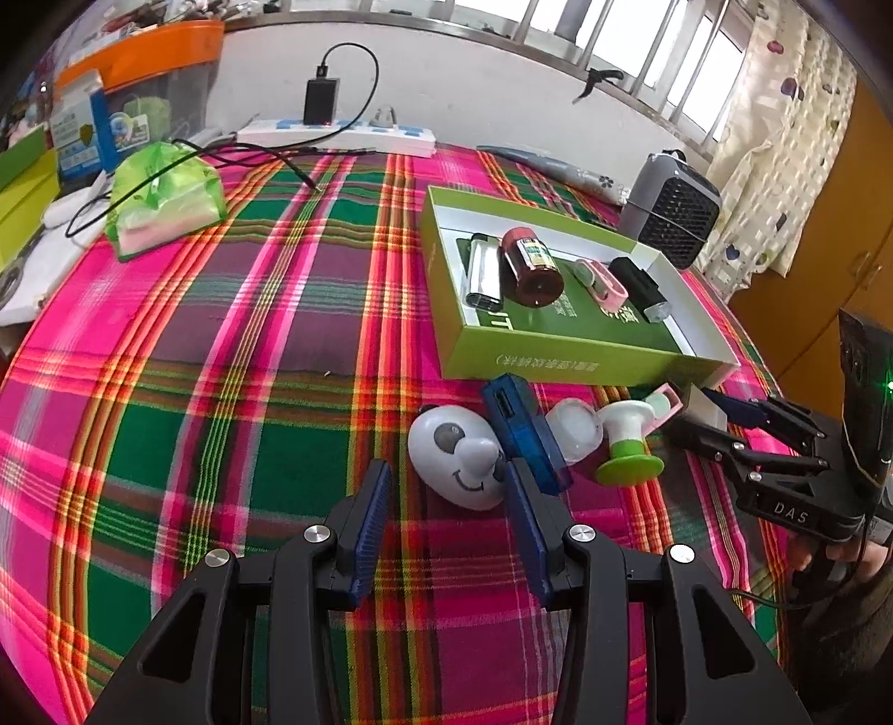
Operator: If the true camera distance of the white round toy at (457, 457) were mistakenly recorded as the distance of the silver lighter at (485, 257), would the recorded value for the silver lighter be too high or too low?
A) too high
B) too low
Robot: B
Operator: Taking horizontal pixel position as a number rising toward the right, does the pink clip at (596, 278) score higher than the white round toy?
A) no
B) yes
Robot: B
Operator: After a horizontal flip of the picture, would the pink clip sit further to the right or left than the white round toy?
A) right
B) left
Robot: B
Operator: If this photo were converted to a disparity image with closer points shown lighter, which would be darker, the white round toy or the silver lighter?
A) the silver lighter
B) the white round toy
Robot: A
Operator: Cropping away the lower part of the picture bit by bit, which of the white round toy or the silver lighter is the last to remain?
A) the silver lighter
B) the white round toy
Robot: A
